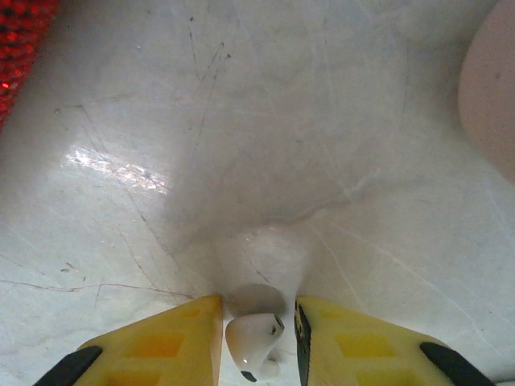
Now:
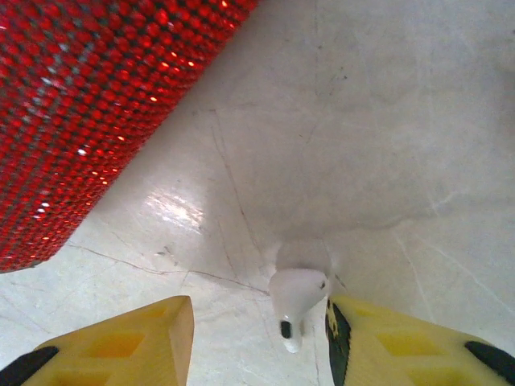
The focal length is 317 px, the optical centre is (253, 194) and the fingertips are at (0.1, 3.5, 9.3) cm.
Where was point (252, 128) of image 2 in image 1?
[131, 124]
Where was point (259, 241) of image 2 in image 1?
[169, 247]
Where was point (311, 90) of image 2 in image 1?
[191, 74]
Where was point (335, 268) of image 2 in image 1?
[255, 264]
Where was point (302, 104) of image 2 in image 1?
[184, 91]
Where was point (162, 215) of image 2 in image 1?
[53, 231]
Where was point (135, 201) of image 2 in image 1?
[16, 218]
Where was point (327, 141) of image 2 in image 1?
[222, 132]
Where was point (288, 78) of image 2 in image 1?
[161, 60]
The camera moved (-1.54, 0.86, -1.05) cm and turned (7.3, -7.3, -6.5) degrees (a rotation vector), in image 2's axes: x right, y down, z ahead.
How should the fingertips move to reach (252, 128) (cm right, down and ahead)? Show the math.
Same point in image 1: (131, 124)
Lens distortion: small
Without the rotation = (131, 124) rotated by (-7.3, 7.3, 6.5) degrees = (183, 157)
Disparity in x = 183 - 252 = -69 px
Pixels from centre = 183 - 253 = -70 px
Depth = (focal length * move right - pixels from centre * move ahead) / disparity = (317 * (-1.54) - (-70) * (-1.05)) / (-69) = (-488.18 - 73.5) / (-69) = -561.68 / (-69) = 8.1 cm
Right of the camera = (x - centre x) * depth / focal length = (252 - 253) * 8.1 / 317 = 0.0 cm
Down from the camera = (y - centre y) * depth / focal length = (128 - 194) * 8.1 / 317 = -1.7 cm
From the fingertips = (right, down, depth) - fingertips = (0.0, -1.7, 8.1) - (0.1, 3.5, 9.3) = (-0.1, -5.2, -1.2) cm
If I closed now, would that point be between the fingertips? no
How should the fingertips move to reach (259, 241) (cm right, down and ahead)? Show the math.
Same point in image 1: (169, 247)
Lens distortion: small
Without the rotation = (169, 247) rotated by (-7.3, 7.3, 6.5) degrees = (202, 280)
Disparity in x = 202 - 259 = -57 px
Pixels from centre = 202 - 253 = -51 px
Depth = (focal length * move right - pixels from centre * move ahead) / disparity = (317 * (-1.54) - (-51) * (-1.05)) / (-57) = (-488.18 - 53.55) / (-57) = -541.73 / (-57) = 9.5 cm
Right of the camera = (x - centre x) * depth / focal length = (259 - 253) * 9.5 / 317 = 0.2 cm
Down from the camera = (y - centre y) * depth / focal length = (241 - 194) * 9.5 / 317 = 1.4 cm
From the fingertips = (right, down, depth) - fingertips = (0.2, 1.4, 9.5) - (0.1, 3.5, 9.3) = (0.1, -2.1, 0.2) cm
If I closed now, would that point be between the fingertips? maybe
